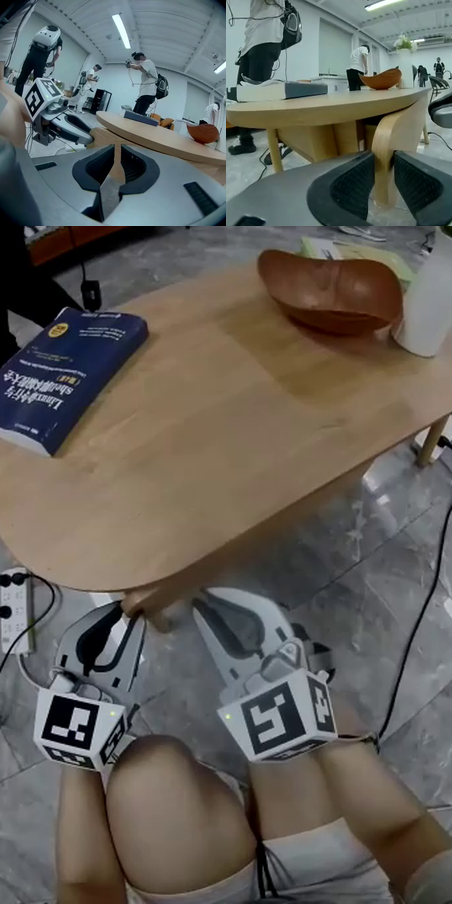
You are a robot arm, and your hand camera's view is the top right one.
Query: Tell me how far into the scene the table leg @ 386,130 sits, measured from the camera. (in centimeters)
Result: 11.2 cm from the camera.
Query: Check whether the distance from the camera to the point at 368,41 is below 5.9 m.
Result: Yes.
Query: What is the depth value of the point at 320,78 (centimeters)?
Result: Roughly 256.6 cm from the viewpoint.
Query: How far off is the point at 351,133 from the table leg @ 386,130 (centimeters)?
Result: Straight line: 4.8 cm.
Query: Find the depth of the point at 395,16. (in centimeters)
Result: That's 250.3 cm.
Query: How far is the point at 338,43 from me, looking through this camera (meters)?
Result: Somewhere near 3.433 m.
